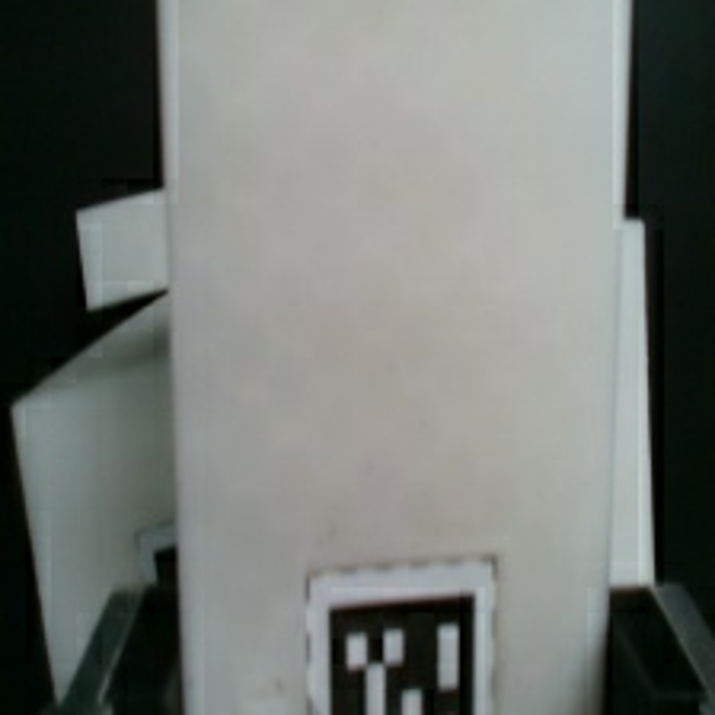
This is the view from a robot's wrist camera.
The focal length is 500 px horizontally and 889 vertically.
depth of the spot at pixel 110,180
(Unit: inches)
The spot at pixel 110,180 has a depth from the camera of 8.5in.
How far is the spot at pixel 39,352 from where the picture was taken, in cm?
The z-distance from the camera to the spot at pixel 39,352 is 21.8cm.
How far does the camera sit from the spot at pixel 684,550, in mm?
In this image, the depth of the spot at pixel 684,550 is roughly 251mm.
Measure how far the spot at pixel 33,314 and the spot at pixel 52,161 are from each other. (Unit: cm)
The distance separating the spot at pixel 33,314 and the spot at pixel 52,161 is roughly 3.8cm.
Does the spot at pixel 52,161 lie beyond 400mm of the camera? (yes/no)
no
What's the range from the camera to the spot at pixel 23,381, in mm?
From the lens, the spot at pixel 23,381 is about 217mm away.
